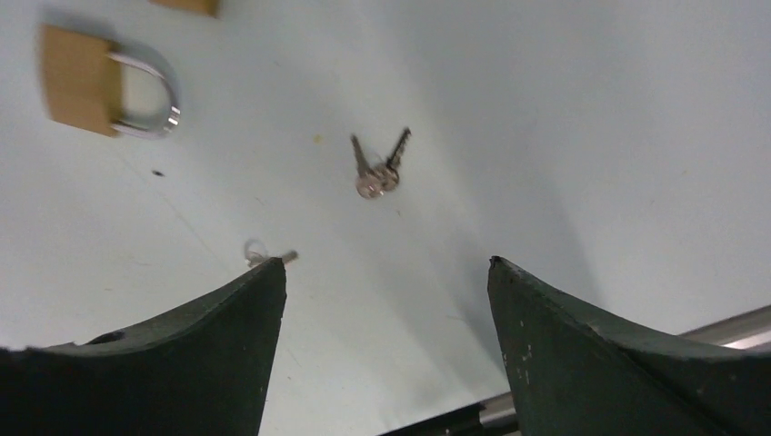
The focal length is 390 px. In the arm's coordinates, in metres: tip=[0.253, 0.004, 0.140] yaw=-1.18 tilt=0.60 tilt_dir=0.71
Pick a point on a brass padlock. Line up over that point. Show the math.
Brass padlock: at (81, 63)
Spot straight below the gripper: (428, 188)
Offset right in the picture ≈ -0.236 m
Offset up in the picture ≈ 0.083 m
Picture right, in the arm's axes = (cos(yaw), sin(yaw)) = (cos(-1.18), sin(-1.18)) = (0.381, -0.925)
Picture up, in the arm's axes = (-sin(yaw), cos(yaw)) = (0.925, 0.381)
Move = offset right * picture right + offset up * picture up = -0.236 * (0.381, -0.925) + 0.083 * (0.925, 0.381) = (-0.013, 0.250) m
Target = tip + move = (0.253, 0.004) + (-0.013, 0.250) = (0.240, 0.254) m
Length of the move = sqrt((-0.013)^2 + 0.250^2) = 0.250 m
Lined up before the move (within 0.02 m)? 0.250 >= 0.02, so no
